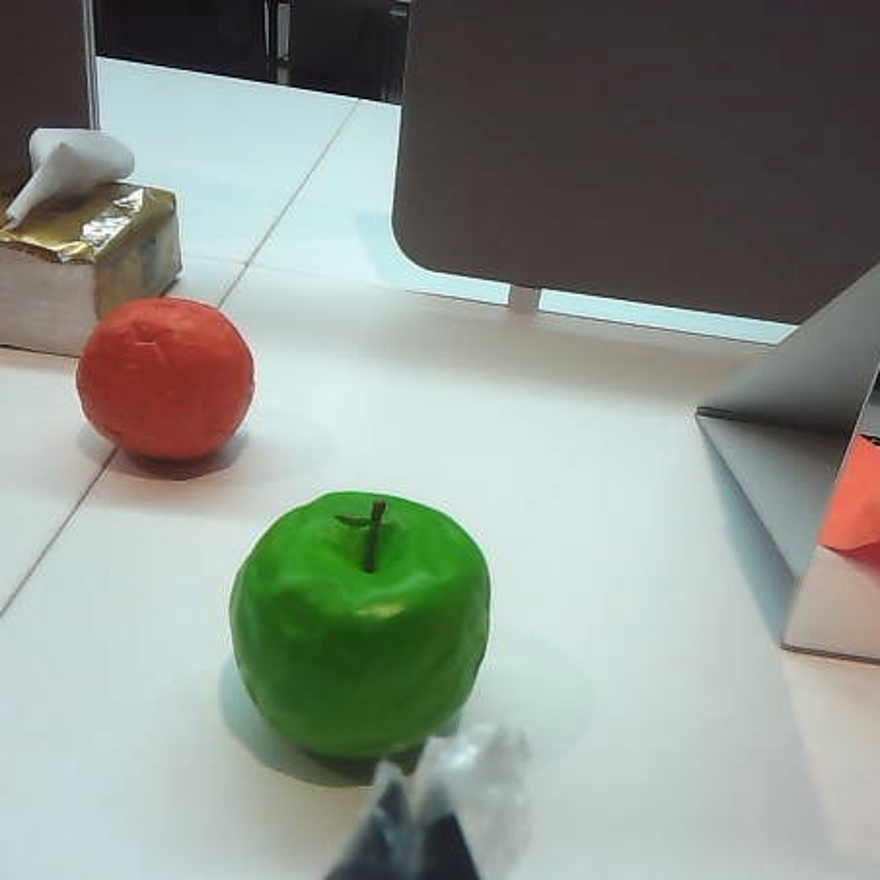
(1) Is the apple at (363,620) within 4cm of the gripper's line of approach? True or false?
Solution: false
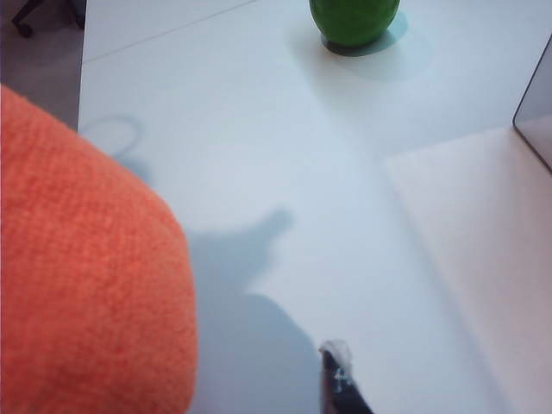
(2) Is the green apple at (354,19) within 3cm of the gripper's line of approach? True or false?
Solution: false
